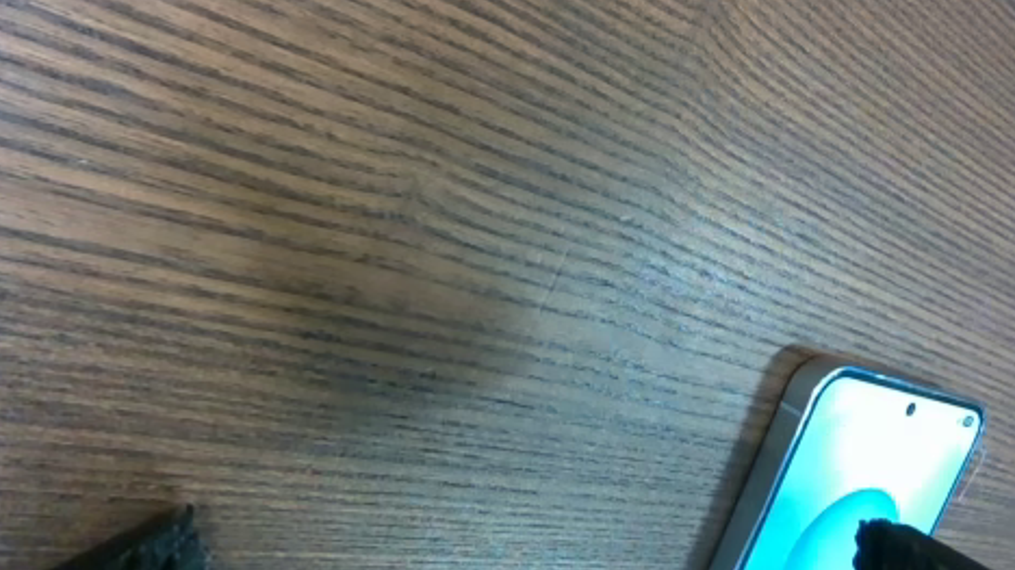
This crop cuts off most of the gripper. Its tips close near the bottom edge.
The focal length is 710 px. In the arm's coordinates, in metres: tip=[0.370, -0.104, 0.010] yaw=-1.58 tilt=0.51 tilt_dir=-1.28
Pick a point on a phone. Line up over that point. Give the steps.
Phone: pixel (875, 436)
Where the gripper would land: (465, 470)
Offset right in the image ≈ 0.094 m
Offset up in the image ≈ -0.014 m (measured parallel to the ground, though from here the point appears above the landing spot)
Image right, in the arm's axes = (cos(yaw), sin(yaw)) = (cos(-1.58), sin(-1.58)) = (-0.009, -1.000)
Image up, in the arm's axes = (-sin(yaw), cos(yaw)) = (1.000, -0.009)
Move = offset right * image right + offset up * image up = 0.094 * (-0.009, -1.000) + (-0.014) * (1.000, -0.009) = (-0.015, -0.094) m
Target = tip + move = (0.370, -0.104) + (-0.015, -0.094) = (0.355, -0.198) m
Distance to move = sqrt((-0.015)^2 + (-0.094)^2) = 0.095 m
Lined up before the move (within 0.02 m)? 0.095 >= 0.02, so no
